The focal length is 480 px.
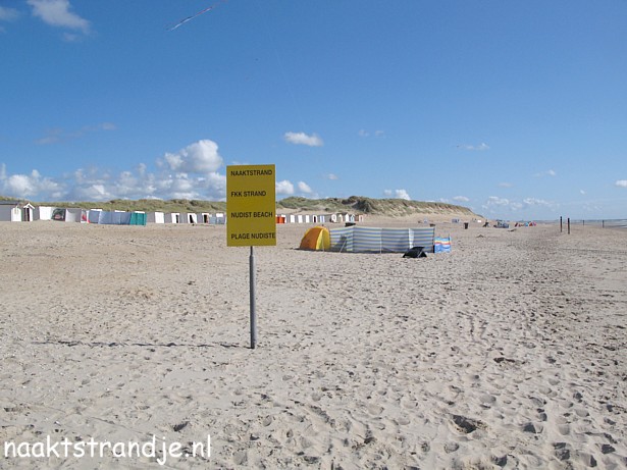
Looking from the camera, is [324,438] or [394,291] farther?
[394,291]

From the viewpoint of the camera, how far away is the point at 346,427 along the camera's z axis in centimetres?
388

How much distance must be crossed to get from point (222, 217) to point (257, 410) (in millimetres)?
56332

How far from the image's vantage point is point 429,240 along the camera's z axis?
21062mm

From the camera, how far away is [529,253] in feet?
72.6

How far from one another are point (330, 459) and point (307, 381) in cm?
157

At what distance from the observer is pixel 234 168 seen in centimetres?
595

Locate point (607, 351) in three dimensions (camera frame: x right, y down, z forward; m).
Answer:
(3.74, 1.48, 6.07)

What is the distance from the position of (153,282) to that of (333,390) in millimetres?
8254

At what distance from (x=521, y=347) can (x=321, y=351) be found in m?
2.65

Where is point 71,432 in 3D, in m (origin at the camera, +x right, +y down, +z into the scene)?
(-1.89, 1.55, 3.73)

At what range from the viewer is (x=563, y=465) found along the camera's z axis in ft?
10.9

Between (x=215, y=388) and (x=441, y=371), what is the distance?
2459 mm

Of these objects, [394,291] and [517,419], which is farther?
[394,291]

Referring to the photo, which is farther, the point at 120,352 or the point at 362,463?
the point at 120,352

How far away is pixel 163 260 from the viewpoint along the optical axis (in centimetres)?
1688

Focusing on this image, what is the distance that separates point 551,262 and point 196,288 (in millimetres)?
13231

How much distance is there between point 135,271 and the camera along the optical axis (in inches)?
542

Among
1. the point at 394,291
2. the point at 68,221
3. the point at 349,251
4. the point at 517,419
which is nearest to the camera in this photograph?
the point at 517,419

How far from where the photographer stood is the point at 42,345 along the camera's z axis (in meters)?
6.21

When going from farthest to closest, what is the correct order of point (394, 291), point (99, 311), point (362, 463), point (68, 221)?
1. point (68, 221)
2. point (394, 291)
3. point (99, 311)
4. point (362, 463)

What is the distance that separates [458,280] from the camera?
1252 cm

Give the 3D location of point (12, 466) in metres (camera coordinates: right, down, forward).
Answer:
(-2.04, 1.57, 3.24)
